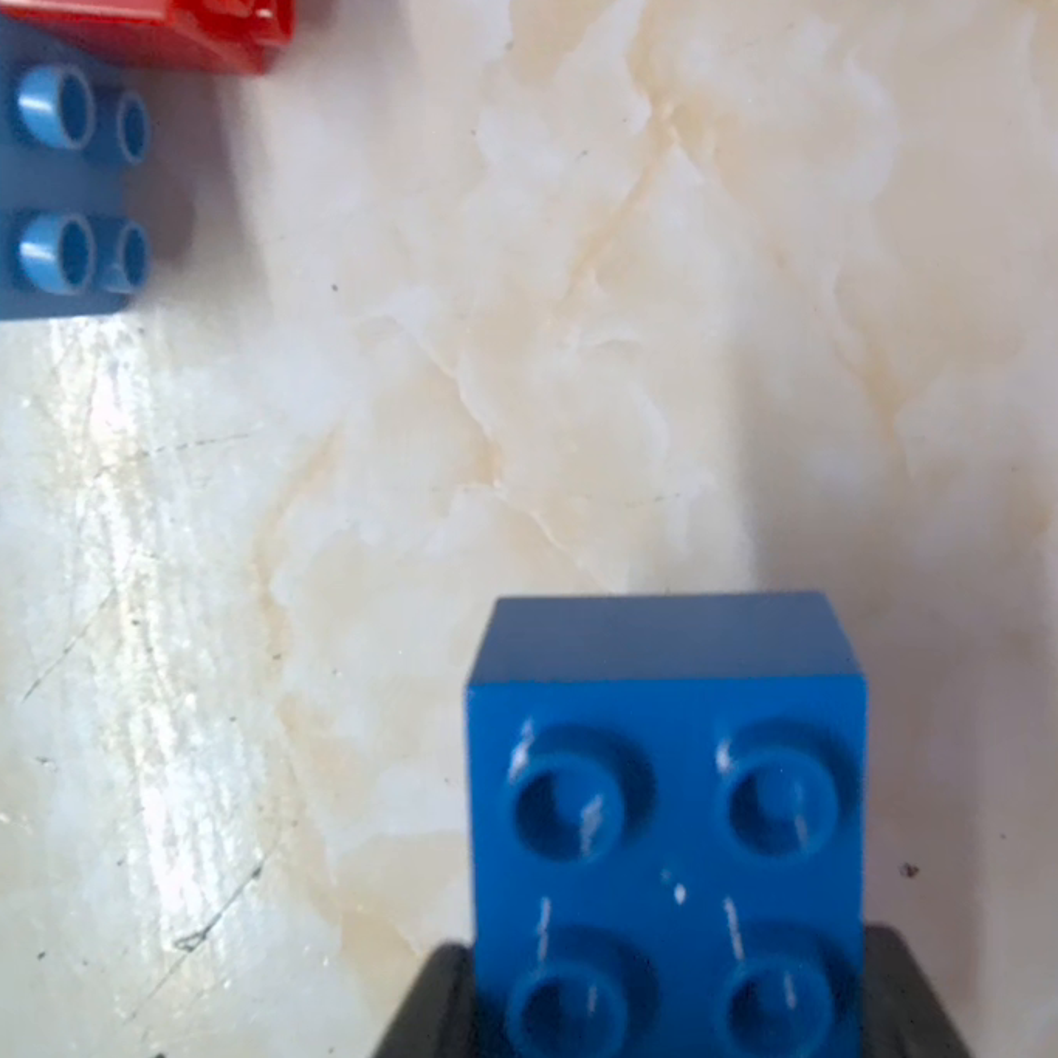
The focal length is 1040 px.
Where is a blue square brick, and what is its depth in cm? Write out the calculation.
Pixel: (662, 716)
Endpoints: (476, 930), (860, 924)
Size in pixels = sqrt((860 - 476)^2 + (930 - 924)^2) = 384 px
Real size ≈ 3.1 cm
Distance from the camera = focal length * real size / size in pixels = 1040 * 3.1 / 384 = 8.4 cm
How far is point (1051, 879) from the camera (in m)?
0.17
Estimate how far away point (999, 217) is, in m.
0.16
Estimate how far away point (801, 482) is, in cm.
15.8
